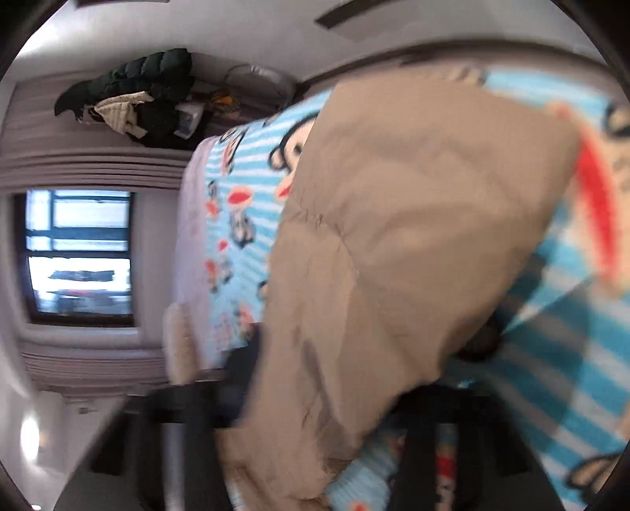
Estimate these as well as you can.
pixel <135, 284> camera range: 159.4cm
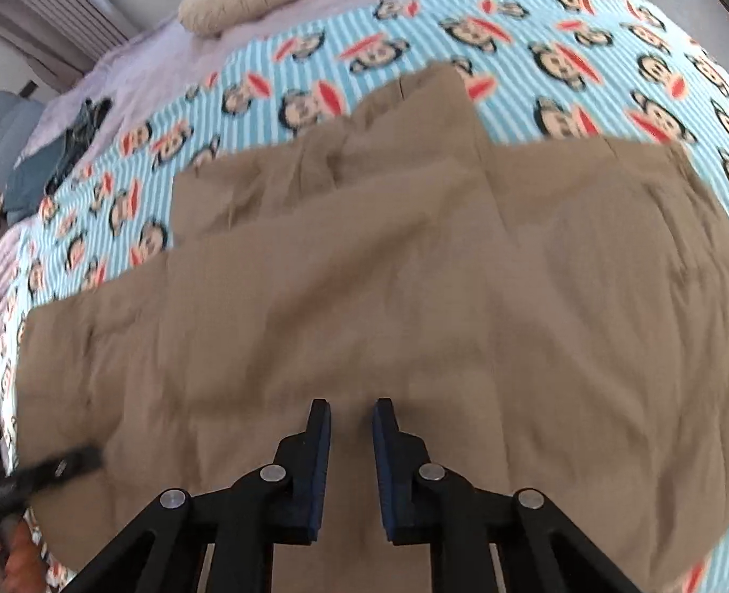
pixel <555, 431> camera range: 10.5cm
